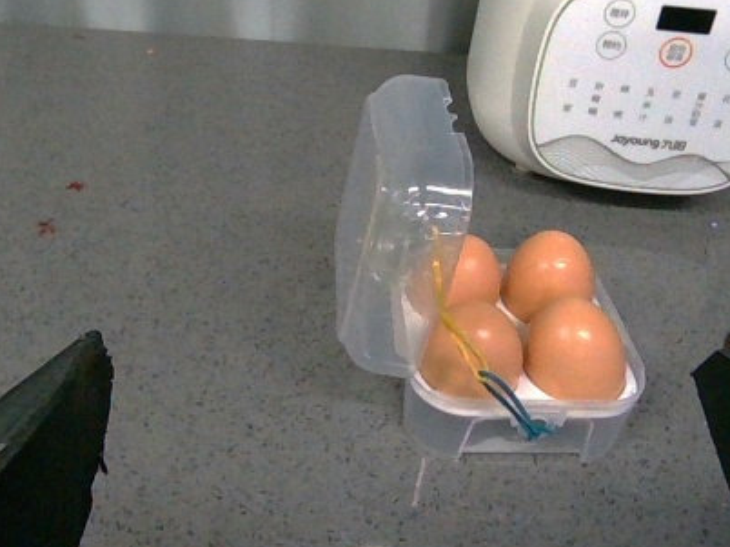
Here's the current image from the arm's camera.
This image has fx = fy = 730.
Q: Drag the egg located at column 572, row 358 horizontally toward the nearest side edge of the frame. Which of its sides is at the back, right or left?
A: left
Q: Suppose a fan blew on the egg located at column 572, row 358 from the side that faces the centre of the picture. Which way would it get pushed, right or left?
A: right
